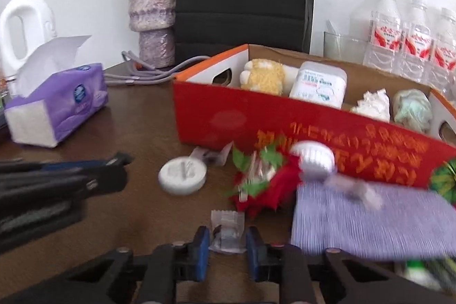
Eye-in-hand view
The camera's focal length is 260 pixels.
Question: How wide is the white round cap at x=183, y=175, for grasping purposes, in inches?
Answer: 1.6 in

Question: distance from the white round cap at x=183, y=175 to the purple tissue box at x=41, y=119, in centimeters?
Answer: 19.5 cm

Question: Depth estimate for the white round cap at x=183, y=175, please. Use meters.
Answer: 0.217 m

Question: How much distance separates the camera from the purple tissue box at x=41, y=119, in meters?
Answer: 0.240 m

